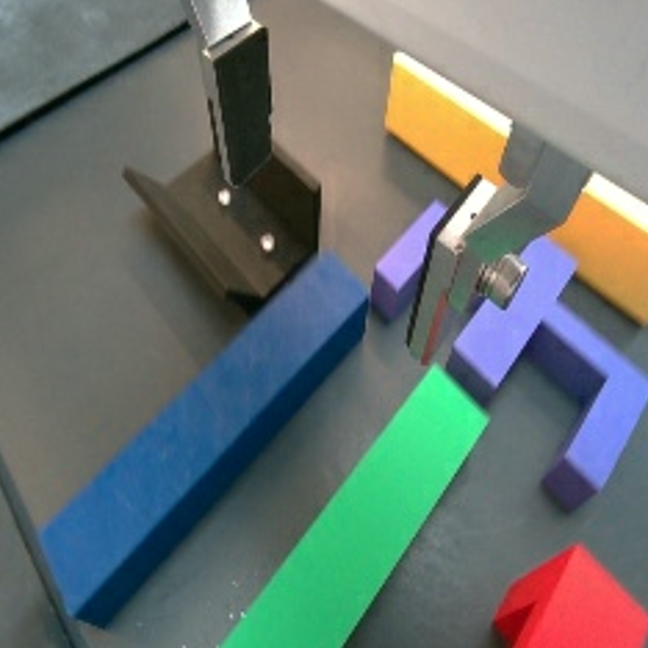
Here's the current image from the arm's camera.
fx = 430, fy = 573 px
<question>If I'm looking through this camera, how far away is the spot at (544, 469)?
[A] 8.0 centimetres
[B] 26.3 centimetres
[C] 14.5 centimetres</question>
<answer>B</answer>
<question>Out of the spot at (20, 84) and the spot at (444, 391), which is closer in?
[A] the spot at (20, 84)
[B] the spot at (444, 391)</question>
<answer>B</answer>
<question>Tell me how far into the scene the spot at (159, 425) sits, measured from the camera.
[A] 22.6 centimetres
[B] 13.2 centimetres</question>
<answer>A</answer>
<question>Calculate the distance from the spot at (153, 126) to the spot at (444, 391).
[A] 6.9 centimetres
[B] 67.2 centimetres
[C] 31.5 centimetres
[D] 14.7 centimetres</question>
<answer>C</answer>
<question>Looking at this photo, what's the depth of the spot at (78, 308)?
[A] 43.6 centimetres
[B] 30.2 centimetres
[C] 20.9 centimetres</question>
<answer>B</answer>
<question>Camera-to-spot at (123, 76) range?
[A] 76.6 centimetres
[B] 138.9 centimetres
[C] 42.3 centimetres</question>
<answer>C</answer>
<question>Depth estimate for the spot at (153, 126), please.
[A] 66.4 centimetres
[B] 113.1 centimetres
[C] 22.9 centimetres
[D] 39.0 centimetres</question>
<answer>D</answer>
